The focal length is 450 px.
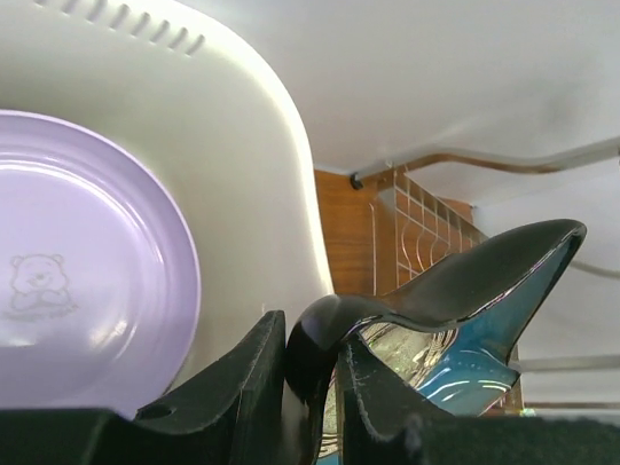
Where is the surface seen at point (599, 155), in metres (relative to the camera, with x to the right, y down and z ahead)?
(0.270, -0.072, 0.400)

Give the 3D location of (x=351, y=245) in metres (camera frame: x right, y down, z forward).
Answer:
(0.055, 0.018, 0.587)

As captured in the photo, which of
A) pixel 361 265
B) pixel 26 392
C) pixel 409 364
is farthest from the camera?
pixel 361 265

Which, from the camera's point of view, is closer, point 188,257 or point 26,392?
point 26,392

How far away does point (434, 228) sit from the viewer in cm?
68.8

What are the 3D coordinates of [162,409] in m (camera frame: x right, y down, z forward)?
(-0.024, 0.029, 0.073)

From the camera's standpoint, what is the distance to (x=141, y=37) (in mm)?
264

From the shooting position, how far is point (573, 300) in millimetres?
818

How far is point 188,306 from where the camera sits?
1.066ft

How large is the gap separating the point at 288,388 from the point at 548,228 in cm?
12.3

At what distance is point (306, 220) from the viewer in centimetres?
32.7

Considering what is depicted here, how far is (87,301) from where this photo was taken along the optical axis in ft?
0.959

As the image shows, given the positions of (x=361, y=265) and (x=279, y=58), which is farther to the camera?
(x=361, y=265)

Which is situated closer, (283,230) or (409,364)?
(409,364)

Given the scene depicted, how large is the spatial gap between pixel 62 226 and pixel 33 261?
0.092 feet

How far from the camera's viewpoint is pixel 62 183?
0.296 m

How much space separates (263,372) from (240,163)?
0.875 ft

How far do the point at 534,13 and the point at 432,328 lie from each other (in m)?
0.288

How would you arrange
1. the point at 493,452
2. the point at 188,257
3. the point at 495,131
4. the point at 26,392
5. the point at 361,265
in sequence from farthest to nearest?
the point at 361,265
the point at 495,131
the point at 188,257
the point at 26,392
the point at 493,452

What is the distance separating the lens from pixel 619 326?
2.505 ft

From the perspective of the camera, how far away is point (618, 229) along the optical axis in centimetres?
77.1

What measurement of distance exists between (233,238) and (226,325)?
0.070 metres

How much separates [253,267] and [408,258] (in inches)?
12.61
